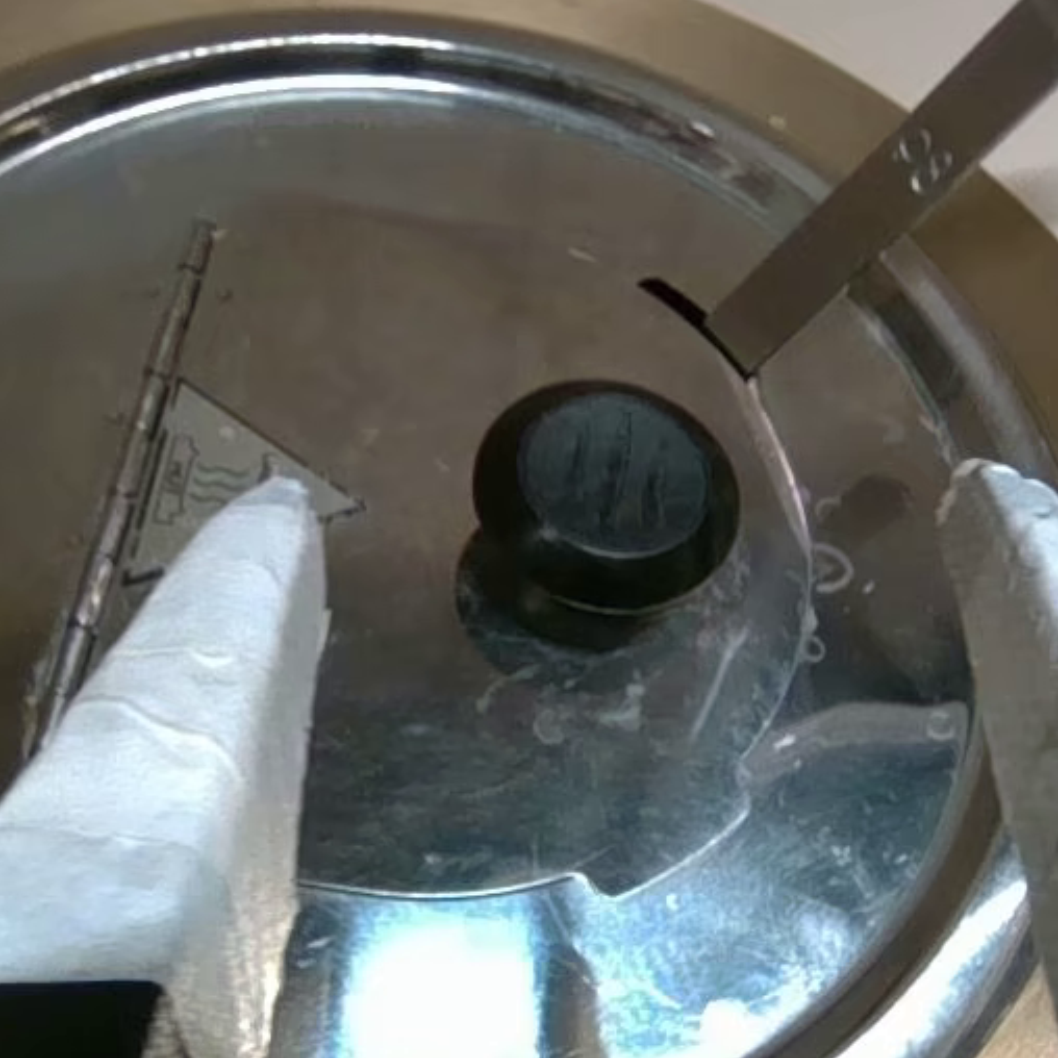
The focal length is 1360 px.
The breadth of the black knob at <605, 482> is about 4.4 cm.
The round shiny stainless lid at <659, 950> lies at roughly 20.1 cm from the camera.
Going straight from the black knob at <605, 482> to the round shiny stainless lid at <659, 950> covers 7.3 cm.
